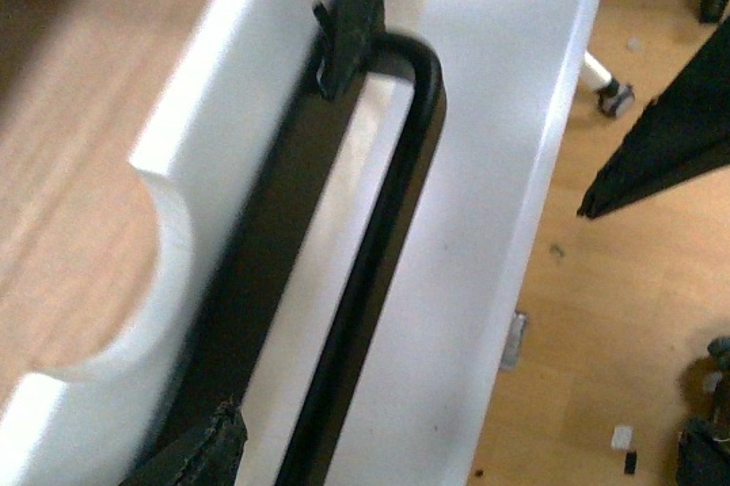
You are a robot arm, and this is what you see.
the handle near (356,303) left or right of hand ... left
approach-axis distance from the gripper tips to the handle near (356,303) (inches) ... 1.1
